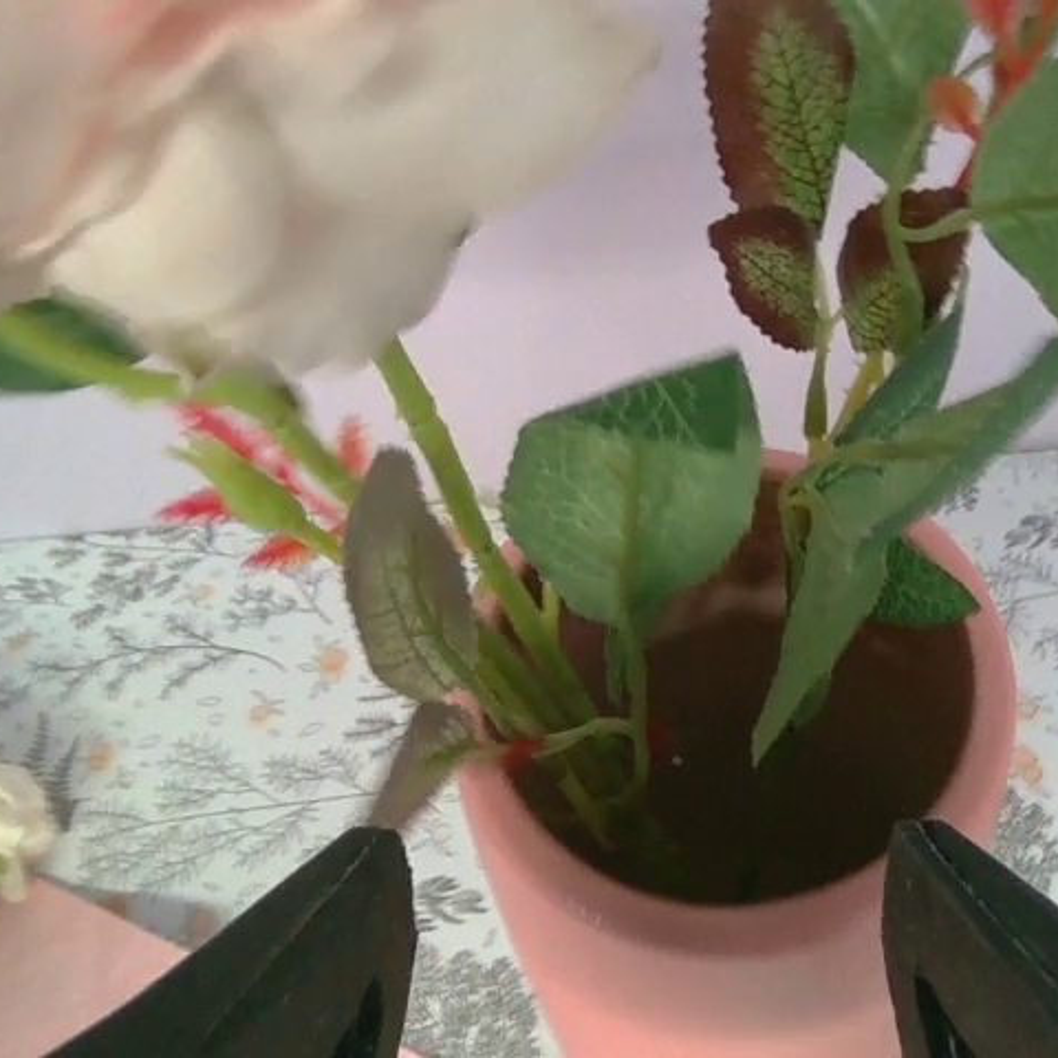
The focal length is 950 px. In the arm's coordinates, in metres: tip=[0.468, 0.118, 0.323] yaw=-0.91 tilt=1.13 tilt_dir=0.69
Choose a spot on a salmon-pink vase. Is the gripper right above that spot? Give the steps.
Salmon-pink vase: at (666, 979)
Spot straight below the gripper: (683, 967)
Gap right in the picture ≈ -0.003 m
Gap up in the picture ≈ 0.000 m
Picture right, in the arm's axes = (cos(yaw), sin(yaw)) = (cos(-0.91), sin(-0.91)) = (0.614, -0.790)
Picture up, in the arm's axes = (-sin(yaw), cos(yaw)) = (0.790, 0.614)
Move = gap right * picture right + gap up * picture up = -0.003 * (0.614, -0.790) + 0.000 * (0.790, 0.614) = (-0.002, 0.002) m
Goal = tip + move = (0.468, 0.118) + (-0.002, 0.002) = (0.466, 0.120) m
Distance to move = sqrt((-0.002)^2 + 0.002^2) = 0.003 m
Lined up (within 0.02 m)? 0.003 < 0.02, so yes
